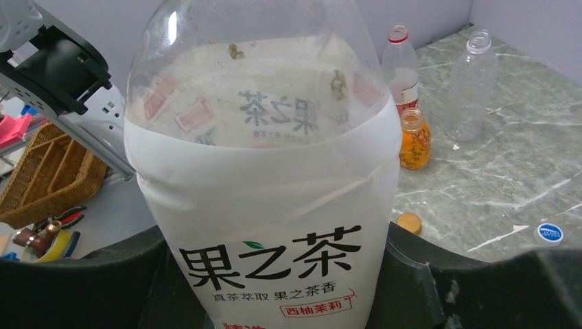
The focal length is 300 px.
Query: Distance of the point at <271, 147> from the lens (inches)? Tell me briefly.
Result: 2.4 inches, roughly.
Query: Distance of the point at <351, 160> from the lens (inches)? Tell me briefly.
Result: 2.5 inches, roughly.
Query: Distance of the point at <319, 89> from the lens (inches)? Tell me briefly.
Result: 2.5 inches, roughly.
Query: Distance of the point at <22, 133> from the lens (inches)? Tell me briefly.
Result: 42.1 inches, roughly.
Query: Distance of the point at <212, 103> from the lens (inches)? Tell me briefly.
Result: 2.5 inches, roughly.
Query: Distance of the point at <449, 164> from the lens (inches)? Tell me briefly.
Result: 21.7 inches, roughly.
